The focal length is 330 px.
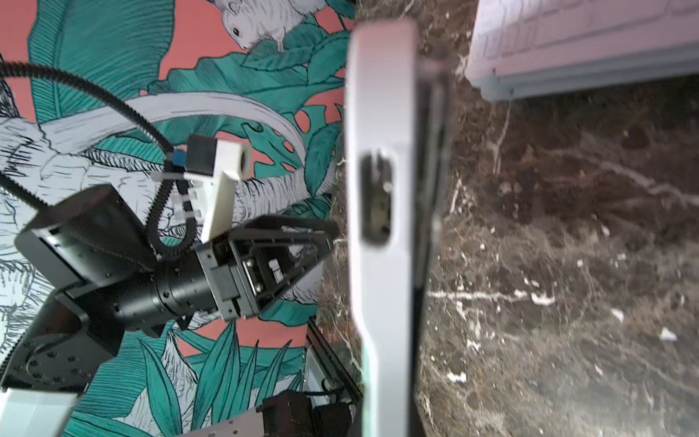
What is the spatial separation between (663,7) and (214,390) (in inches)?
35.11

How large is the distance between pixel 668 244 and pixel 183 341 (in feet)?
2.630

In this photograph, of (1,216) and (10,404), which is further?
(1,216)

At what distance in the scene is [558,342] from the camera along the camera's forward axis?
0.244 meters

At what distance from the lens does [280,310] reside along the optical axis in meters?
0.801

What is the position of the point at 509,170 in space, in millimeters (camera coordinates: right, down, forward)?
(155, -43, 304)

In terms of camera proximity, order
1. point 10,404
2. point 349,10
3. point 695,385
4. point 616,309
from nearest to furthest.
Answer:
point 695,385, point 616,309, point 10,404, point 349,10

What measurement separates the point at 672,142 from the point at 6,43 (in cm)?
86.3

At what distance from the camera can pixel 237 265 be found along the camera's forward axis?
0.878 ft

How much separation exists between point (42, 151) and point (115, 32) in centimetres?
22.6

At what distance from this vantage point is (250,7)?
27.61 inches

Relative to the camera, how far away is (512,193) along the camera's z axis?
299mm

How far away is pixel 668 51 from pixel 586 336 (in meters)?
0.176

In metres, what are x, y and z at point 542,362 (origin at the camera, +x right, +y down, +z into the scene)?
(0.159, 0.110, 0.255)

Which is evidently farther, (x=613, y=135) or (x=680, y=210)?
(x=613, y=135)

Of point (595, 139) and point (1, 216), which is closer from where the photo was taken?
point (595, 139)

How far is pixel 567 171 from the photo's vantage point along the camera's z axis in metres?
0.250

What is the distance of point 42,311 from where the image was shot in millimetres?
289

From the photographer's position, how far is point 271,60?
72.7cm

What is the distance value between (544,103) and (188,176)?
30.9cm

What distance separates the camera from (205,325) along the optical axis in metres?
0.744

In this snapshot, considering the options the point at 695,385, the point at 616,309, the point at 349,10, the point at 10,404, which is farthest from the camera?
the point at 349,10

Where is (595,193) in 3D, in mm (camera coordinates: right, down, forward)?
(183, -17, 228)
